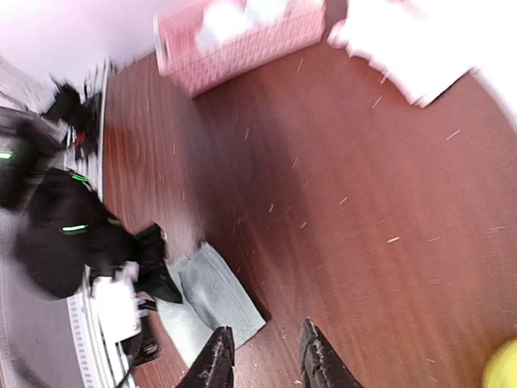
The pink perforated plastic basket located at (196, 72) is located 42.2cm from the end effector's fingertips.
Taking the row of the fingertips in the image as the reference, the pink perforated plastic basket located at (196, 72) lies above it.
